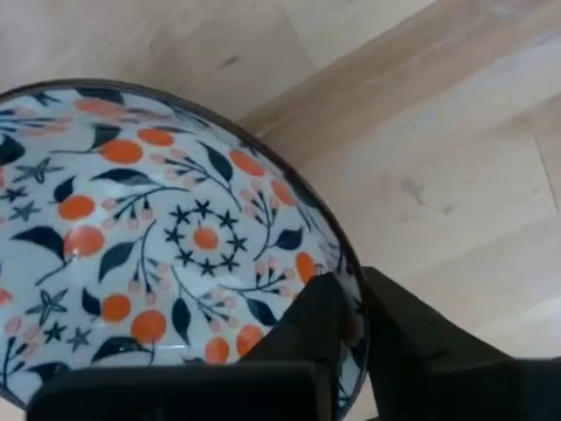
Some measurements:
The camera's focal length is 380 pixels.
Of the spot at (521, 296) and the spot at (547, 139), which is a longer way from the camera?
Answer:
the spot at (521, 296)
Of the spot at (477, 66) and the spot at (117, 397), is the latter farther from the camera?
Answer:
nope
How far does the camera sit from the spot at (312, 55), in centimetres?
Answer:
12.7 cm
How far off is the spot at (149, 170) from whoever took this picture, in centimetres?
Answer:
11.5 cm
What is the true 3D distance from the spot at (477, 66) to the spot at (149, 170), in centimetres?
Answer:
11.3 cm
